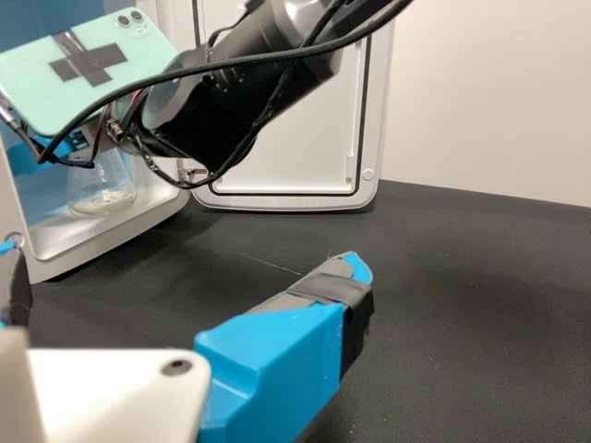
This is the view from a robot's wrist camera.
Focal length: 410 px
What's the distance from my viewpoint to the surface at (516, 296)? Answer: 16.3 in
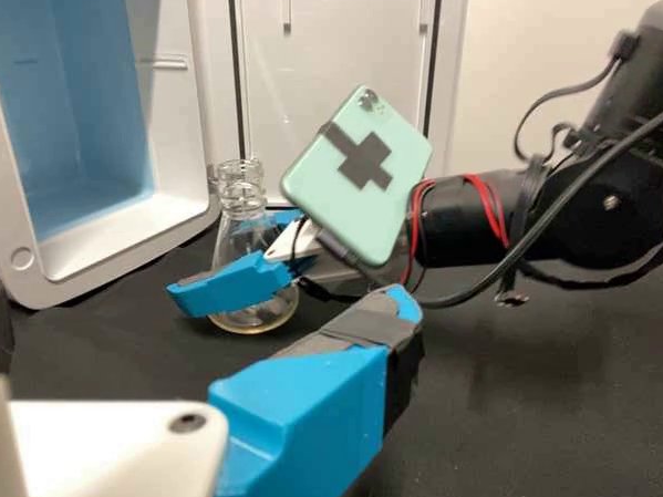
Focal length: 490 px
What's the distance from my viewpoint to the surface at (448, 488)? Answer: 10.8 in
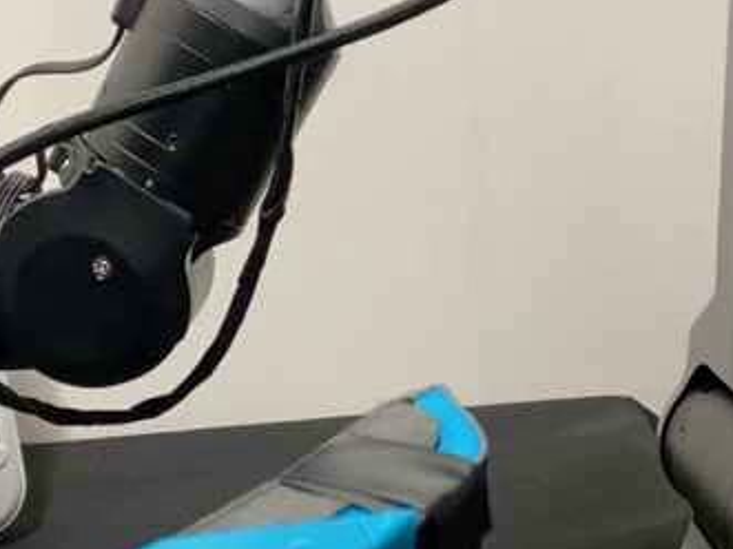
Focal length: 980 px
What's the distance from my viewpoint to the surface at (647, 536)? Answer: 21.7 in
